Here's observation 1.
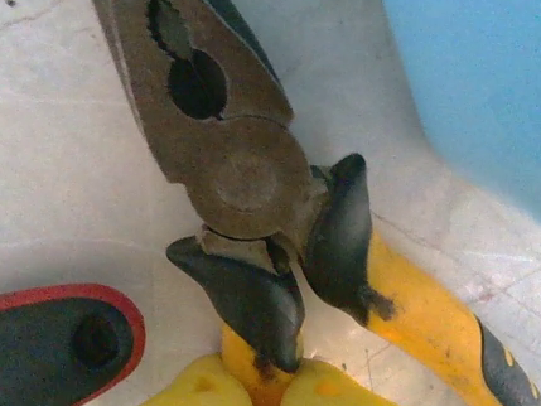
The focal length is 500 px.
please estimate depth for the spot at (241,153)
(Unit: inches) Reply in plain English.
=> Roughly 2.9 inches from the viewpoint.
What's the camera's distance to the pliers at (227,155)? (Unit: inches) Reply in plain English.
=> 2.9 inches, roughly.
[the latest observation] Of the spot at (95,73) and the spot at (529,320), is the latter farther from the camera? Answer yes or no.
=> Yes
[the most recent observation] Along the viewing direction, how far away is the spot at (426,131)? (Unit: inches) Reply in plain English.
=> Estimated at 3.3 inches.
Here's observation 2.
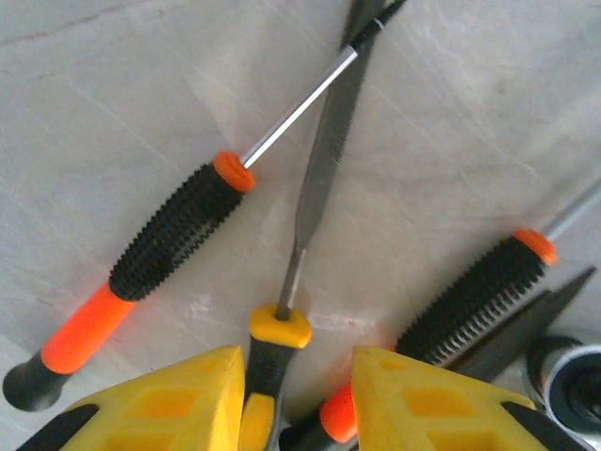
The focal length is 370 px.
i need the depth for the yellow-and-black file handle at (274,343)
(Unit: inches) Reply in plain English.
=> 3.8 inches from the camera.
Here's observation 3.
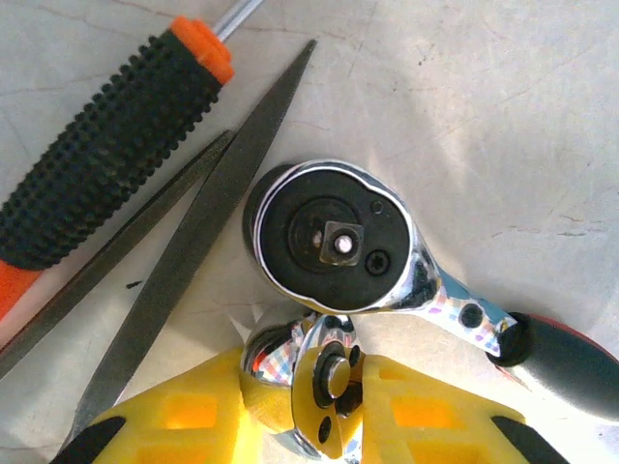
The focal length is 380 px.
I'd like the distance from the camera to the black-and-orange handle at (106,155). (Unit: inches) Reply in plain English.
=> The depth is 2.2 inches.
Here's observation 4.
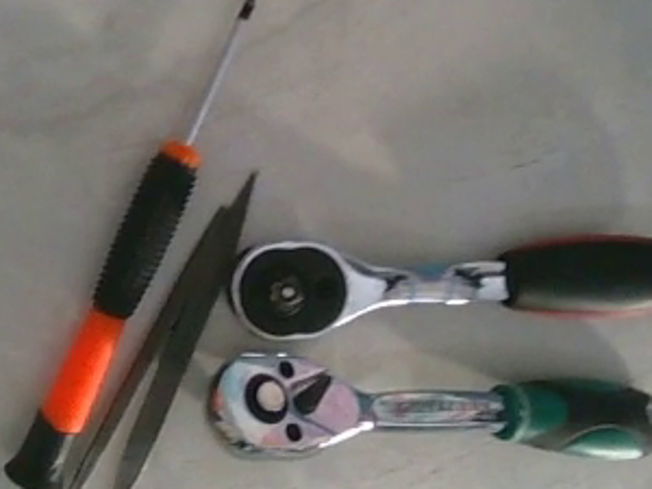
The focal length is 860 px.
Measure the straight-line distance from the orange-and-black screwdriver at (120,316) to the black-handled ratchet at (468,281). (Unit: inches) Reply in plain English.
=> Roughly 4.0 inches in a straight line.
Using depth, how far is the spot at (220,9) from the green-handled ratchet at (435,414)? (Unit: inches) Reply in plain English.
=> My estimate is 5.0 inches.
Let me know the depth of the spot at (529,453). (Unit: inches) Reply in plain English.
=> Maybe 11.1 inches.
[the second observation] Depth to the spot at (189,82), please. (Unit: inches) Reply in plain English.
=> It's roughly 3.4 inches from the lens.
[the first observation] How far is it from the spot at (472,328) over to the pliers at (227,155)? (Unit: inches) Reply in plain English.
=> The distance is about 2.0 inches.
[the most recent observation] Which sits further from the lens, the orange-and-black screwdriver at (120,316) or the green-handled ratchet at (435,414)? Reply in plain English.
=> The green-handled ratchet is further.
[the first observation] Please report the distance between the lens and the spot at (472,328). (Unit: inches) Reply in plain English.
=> The spot at (472,328) sits about 3.3 inches away.
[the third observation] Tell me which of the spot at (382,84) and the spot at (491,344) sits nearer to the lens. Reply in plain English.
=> Should be the spot at (382,84).
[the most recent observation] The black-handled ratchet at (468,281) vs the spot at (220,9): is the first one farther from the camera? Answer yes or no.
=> Yes
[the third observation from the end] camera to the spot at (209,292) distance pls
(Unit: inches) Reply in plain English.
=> 4.1 inches.
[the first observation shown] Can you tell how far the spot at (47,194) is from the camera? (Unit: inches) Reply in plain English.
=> Depth: 3.2 inches.
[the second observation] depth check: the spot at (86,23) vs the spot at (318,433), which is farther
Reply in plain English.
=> Probably the spot at (318,433).
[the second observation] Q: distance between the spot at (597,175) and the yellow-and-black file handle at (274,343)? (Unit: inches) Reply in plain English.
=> It's about 3.6 inches.
